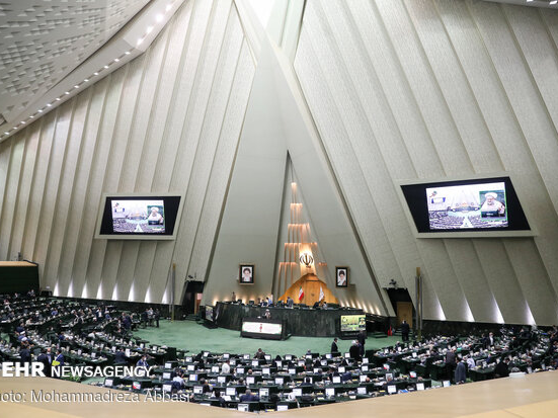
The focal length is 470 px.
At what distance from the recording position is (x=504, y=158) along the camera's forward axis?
17.4 metres

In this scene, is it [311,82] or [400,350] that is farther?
[311,82]

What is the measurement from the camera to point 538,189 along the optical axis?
17.1 m

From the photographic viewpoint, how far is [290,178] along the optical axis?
26.0 meters

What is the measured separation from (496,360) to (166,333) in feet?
47.2

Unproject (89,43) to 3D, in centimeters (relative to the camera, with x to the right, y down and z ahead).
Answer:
(-787, -691, 1969)

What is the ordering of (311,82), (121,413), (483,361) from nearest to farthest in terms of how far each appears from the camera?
1. (121,413)
2. (483,361)
3. (311,82)

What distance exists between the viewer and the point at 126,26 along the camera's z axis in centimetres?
2193

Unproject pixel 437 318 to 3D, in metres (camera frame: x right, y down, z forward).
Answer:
(7.02, 4.83, 21.01)

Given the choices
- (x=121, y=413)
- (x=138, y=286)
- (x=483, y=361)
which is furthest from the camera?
(x=138, y=286)

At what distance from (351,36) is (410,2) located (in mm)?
2633

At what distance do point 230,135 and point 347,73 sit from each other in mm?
6968

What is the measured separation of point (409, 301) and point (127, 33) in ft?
59.3

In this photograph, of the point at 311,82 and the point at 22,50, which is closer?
the point at 22,50

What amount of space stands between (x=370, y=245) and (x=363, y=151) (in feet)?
14.4

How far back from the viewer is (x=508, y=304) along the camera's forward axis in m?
18.9

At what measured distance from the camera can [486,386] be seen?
206 centimetres

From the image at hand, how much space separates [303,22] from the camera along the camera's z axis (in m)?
20.4

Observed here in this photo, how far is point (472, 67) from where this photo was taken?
55.4 ft

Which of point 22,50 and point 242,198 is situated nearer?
point 22,50

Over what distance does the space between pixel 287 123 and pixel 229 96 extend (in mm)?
3162

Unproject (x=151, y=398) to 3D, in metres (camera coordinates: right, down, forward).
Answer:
(-0.51, 0.76, 1.89)

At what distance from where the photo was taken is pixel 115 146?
25813mm
